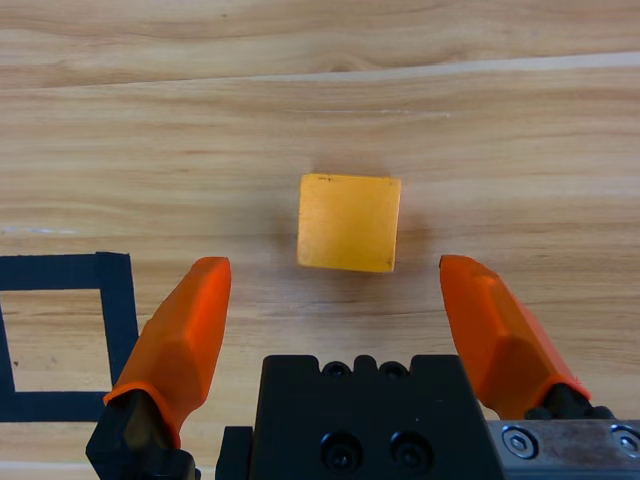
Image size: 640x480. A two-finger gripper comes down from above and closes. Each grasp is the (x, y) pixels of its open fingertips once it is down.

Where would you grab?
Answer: [[283, 215], [415, 220]]

